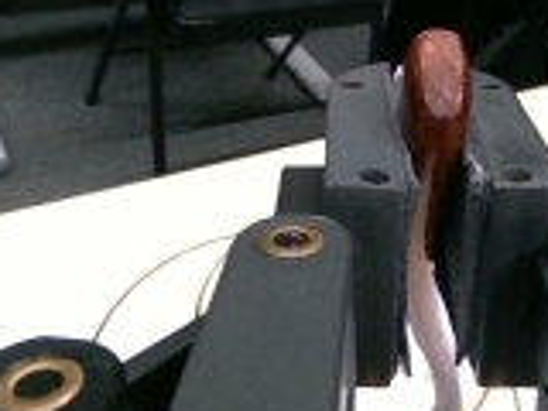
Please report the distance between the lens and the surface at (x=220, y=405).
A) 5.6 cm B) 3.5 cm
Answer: A
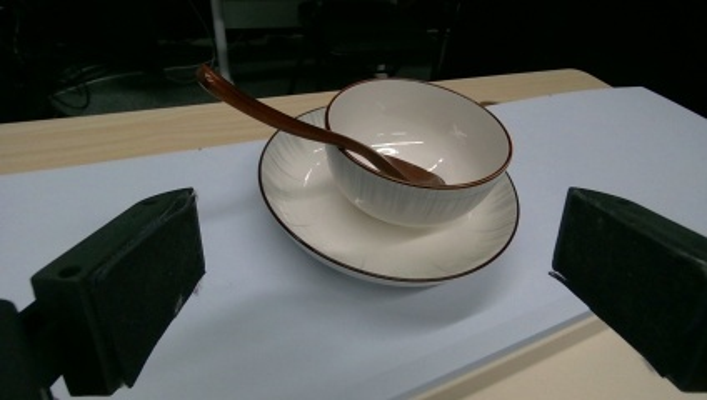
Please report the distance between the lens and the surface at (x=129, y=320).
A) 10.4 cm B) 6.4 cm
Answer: B
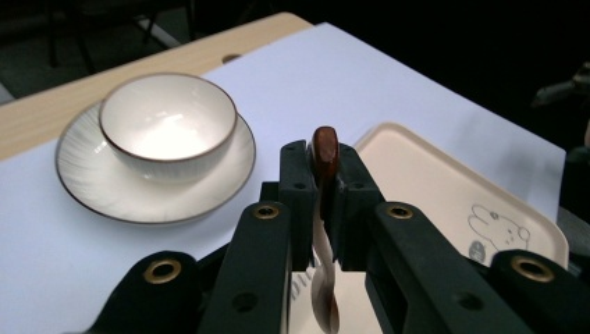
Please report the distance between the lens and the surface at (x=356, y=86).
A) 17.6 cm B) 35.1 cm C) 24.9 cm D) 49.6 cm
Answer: D
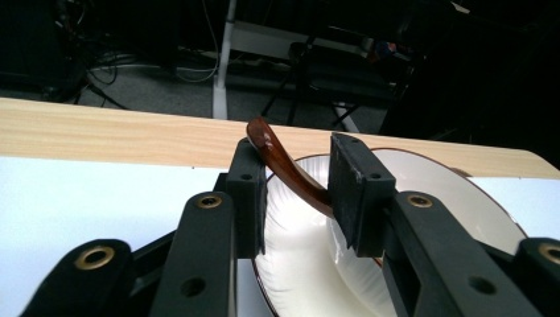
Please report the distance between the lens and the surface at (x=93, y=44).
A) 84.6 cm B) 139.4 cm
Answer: B
